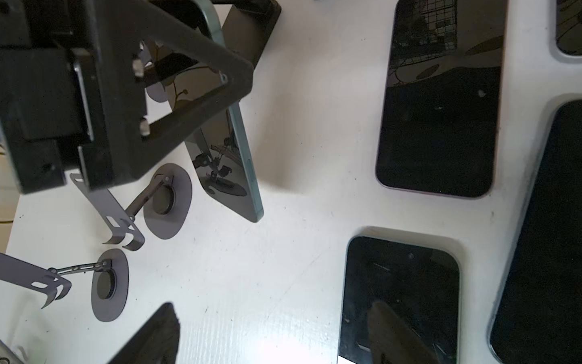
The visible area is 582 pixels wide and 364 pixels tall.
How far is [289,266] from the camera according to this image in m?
0.239

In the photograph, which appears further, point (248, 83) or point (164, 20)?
point (248, 83)

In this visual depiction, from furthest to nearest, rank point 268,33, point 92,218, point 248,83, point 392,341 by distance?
1. point 92,218
2. point 268,33
3. point 248,83
4. point 392,341

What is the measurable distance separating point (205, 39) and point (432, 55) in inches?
6.60

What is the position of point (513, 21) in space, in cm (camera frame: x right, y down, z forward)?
(15.0, -10.3, 18.7)

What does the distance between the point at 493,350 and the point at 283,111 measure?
0.218m

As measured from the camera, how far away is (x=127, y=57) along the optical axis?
3.39 inches

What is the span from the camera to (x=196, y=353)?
0.892 feet

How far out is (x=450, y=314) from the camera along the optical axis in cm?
17.7

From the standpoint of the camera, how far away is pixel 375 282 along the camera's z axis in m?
0.199

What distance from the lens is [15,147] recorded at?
7.9 cm

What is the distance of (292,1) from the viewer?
0.910ft

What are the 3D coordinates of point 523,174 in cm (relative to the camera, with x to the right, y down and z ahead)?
(14.1, -0.5, 17.5)

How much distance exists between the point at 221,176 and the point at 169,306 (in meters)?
0.115

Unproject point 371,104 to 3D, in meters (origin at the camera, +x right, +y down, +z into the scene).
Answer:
(0.066, -0.061, 0.224)

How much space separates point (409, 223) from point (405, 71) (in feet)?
0.349

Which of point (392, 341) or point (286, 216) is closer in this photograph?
point (392, 341)

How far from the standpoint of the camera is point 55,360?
38.7cm

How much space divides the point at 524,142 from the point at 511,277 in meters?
0.077

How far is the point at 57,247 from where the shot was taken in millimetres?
433

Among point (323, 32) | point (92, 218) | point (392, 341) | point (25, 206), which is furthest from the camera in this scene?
point (25, 206)

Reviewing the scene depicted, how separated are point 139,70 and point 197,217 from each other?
224mm

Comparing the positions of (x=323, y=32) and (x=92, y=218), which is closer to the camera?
(x=323, y=32)
